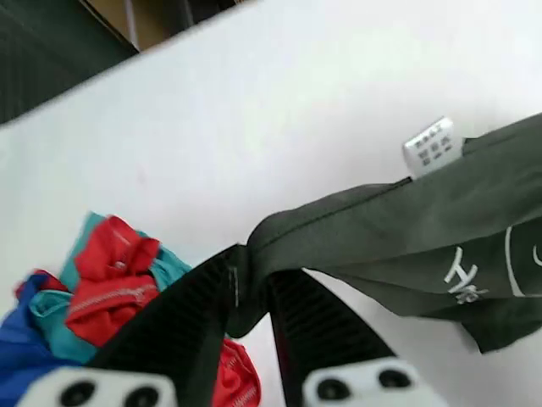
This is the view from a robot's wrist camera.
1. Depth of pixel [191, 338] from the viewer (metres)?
0.090 metres.
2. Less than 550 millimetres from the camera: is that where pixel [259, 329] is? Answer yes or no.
Yes.
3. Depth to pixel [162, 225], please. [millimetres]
409 millimetres.
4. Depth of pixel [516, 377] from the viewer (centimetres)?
28.6 centimetres.
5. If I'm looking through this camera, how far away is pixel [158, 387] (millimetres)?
71 millimetres.
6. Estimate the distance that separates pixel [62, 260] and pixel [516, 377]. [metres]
0.447 metres.
